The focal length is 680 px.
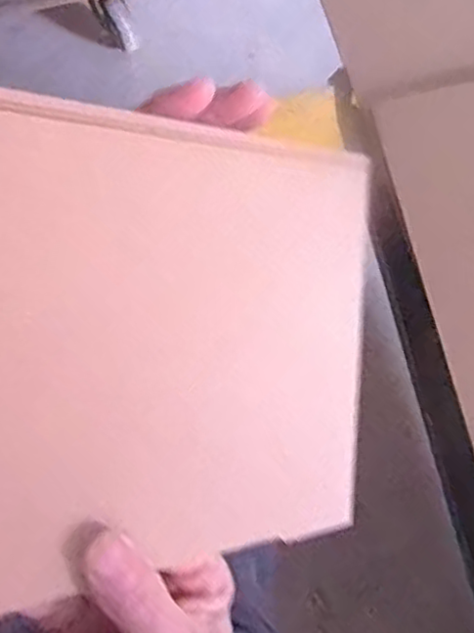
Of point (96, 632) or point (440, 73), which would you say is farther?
point (440, 73)

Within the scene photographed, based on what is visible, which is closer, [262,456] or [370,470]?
[262,456]

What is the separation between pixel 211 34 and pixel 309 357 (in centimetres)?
141.7

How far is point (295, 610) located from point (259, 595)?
3.7 cm

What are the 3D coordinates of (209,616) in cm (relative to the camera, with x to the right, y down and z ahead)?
(-1.1, 13.2, 33.6)

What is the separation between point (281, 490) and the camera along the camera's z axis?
36.3 centimetres

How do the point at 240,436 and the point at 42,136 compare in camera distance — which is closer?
the point at 42,136

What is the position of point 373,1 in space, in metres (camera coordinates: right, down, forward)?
(0.149, -0.342, 0.689)

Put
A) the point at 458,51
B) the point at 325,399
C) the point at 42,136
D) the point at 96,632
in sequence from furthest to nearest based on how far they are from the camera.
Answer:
the point at 458,51
the point at 325,399
the point at 96,632
the point at 42,136

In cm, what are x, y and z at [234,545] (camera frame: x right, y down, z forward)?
(0.0, 10.6, 34.7)

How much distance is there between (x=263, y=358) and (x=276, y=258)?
0.169 feet

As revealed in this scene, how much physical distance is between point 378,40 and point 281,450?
50.1 cm

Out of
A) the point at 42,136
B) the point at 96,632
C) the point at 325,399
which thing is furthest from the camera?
the point at 325,399

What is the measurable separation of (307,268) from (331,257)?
0.052 feet

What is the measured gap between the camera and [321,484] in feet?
1.224

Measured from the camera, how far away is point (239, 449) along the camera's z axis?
0.354 metres

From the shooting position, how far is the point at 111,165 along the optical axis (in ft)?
0.941

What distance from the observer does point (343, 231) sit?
366 millimetres

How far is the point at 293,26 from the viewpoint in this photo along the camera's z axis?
160.6 cm

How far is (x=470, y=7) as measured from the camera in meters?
0.684

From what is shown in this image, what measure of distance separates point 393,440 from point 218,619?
0.416 metres

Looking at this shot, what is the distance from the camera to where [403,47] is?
0.689 metres

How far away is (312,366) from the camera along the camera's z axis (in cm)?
37.3
